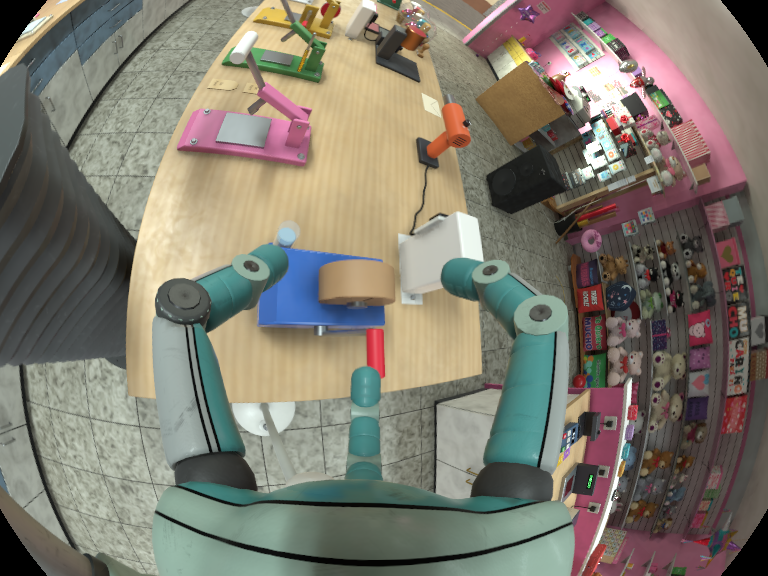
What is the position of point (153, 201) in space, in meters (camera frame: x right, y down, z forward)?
(-0.448, -0.168, 0.363)

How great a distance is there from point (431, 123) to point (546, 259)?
9.053 ft

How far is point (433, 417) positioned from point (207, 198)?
5.691 ft

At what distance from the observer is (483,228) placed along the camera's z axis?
7.401 feet

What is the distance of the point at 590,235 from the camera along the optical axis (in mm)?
2773

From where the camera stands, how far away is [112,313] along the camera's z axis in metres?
0.412

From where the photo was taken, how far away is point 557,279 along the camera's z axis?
2.944 metres

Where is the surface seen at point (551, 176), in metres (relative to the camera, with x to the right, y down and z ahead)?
(1.403, -0.934, 1.797)

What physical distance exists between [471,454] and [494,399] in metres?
0.402

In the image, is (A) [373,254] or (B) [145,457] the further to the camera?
(B) [145,457]

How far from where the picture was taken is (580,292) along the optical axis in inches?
117.18

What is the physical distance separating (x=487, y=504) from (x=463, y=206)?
841mm

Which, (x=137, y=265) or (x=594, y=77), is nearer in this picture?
(x=137, y=265)

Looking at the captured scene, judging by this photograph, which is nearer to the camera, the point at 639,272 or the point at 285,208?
the point at 285,208

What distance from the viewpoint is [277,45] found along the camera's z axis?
553 mm

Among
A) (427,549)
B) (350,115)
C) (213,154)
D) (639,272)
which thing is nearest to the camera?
(427,549)

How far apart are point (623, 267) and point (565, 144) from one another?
1.913 meters

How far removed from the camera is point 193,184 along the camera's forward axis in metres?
0.410

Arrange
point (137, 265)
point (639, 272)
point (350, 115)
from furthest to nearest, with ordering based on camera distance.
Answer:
point (639, 272)
point (350, 115)
point (137, 265)

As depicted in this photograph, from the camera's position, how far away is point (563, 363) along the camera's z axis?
0.056 meters

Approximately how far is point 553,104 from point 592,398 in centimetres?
324.4

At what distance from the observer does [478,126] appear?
2.708 meters

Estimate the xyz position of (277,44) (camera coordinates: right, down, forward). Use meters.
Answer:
(-0.342, -0.782, 0.554)
